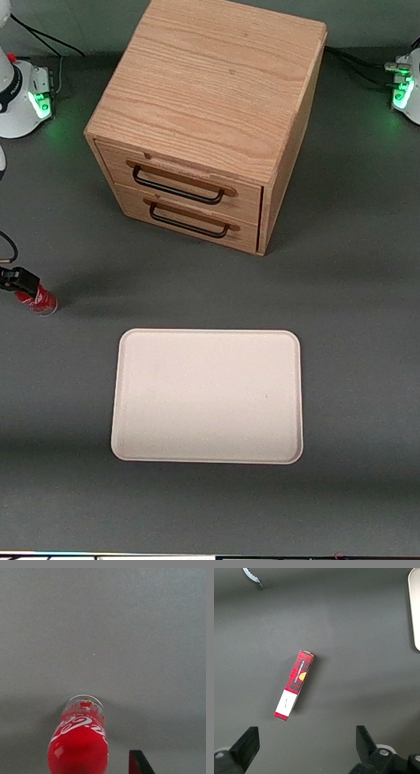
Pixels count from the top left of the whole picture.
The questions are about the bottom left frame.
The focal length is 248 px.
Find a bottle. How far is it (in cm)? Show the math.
Pixel: (79, 755)
Edges: (48, 758), (108, 761)
Apparent size = √((108 − 48)² + (761 − 758)²) = 60 px
Actual size ≈ 4.5 cm
Distance from the camera = focal length × actual size ÷ apparent size = 248 × 4.5 ÷ 60 = 18.6 cm
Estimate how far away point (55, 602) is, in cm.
29.1
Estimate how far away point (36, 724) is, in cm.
31.3
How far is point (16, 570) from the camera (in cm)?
28.9
